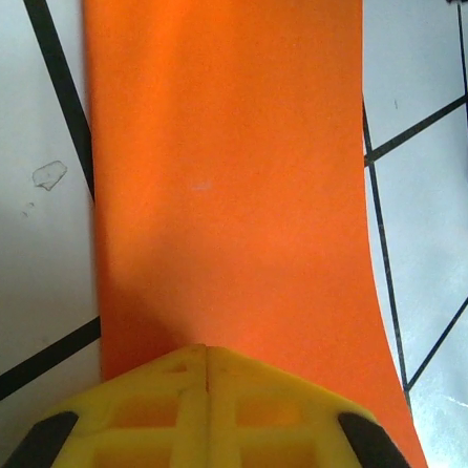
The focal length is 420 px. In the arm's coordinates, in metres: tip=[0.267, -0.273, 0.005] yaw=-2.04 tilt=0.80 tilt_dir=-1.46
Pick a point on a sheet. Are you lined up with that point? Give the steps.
Sheet: at (228, 153)
Spot straight below the gripper: (193, 366)
Error right in the image ≈ 0.011 m
Error up in the image ≈ 0.049 m
Image right, in the arm's axes = (cos(yaw), sin(yaw)) = (cos(-2.04), sin(-2.04)) = (-0.452, -0.892)
Image up, in the arm's axes = (-sin(yaw), cos(yaw)) = (0.892, -0.452)
Move = error right × image right + error up × image up = 0.011 × (-0.452, -0.892) + 0.049 × (0.892, -0.452) = (0.039, -0.032) m
New position = tip + move = (0.267, -0.273) + (0.039, -0.032) = (0.306, -0.305) m
Length of the move = √(0.039² + (-0.032)²) = 0.050 m
Lined up (within 0.02 m)? 0.050 ≥ 0.02, so no
